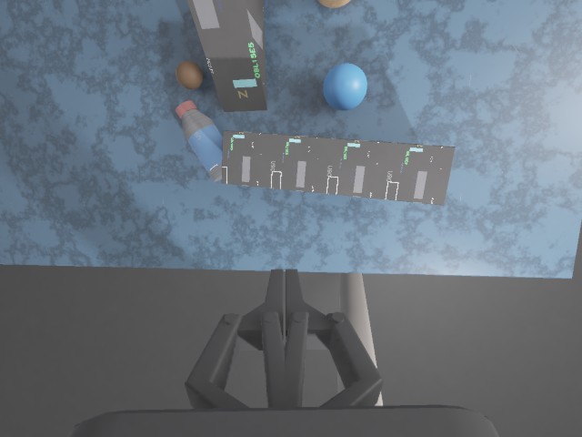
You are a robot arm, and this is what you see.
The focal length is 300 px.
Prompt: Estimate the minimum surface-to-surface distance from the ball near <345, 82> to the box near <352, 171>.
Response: about 0.042 meters

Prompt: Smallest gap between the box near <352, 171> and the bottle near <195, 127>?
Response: about 0.016 meters

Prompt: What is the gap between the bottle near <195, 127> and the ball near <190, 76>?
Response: about 0.018 meters

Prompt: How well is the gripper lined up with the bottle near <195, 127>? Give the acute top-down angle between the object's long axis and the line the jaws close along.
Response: about 57°

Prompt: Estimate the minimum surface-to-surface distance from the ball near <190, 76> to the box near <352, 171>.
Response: about 0.111 meters

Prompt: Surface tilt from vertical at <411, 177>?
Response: about 90°

